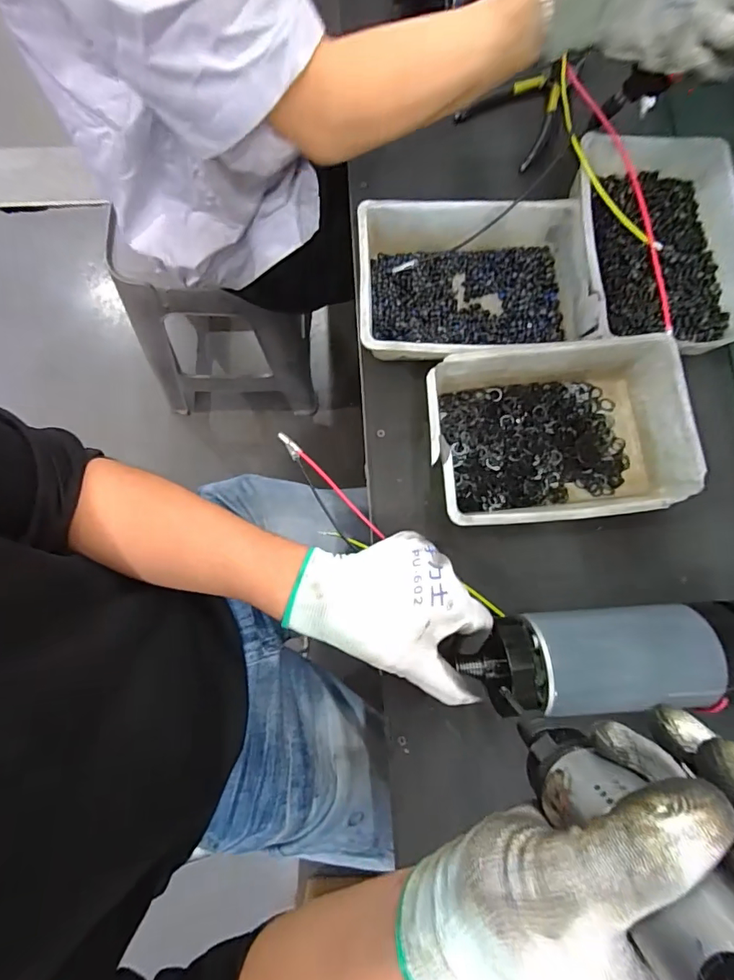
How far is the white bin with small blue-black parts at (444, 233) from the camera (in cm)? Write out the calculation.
Endpoints: (357, 294), (597, 295)
Physical span: about 21.5 cm
Span in pixels = sqrt((597 - 357)^2 + (295 - 294)^2) = 240 px
Focal length: about 480 px
Depth = focal length * physical span / span in pixels = 480 * 21.5 / 240 = 43.0 cm
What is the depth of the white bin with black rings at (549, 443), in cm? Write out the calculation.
Endpoints: (430, 448), (696, 424)
Physical span: about 22.4 cm
Span in pixels = sqrt((696 - 430)^2 + (448 - 424)^2) = 267 px
Depth = focal length * physical span / span in pixels = 480 * 22.4 / 267 = 40.3 cm
